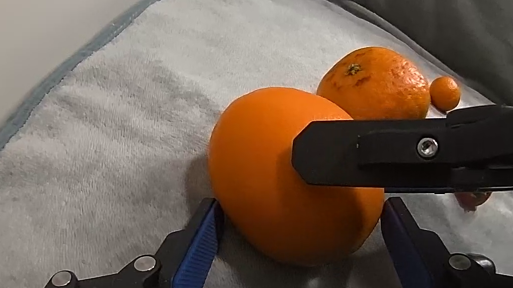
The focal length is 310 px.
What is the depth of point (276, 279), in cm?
11.4
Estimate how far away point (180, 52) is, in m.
0.185
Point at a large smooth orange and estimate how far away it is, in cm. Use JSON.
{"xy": [304, 224], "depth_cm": 9.1}
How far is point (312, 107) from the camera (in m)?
0.107
